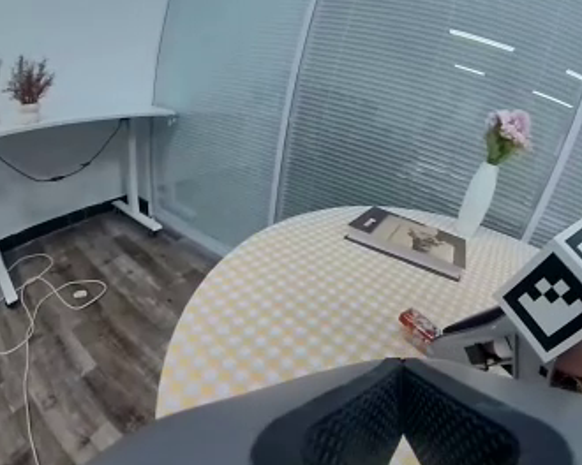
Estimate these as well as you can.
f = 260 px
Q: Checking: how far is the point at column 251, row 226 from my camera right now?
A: 146.7 centimetres
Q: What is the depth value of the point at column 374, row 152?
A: 97.1 centimetres
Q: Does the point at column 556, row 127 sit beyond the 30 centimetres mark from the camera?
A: Yes
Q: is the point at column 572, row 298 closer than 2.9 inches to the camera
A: No
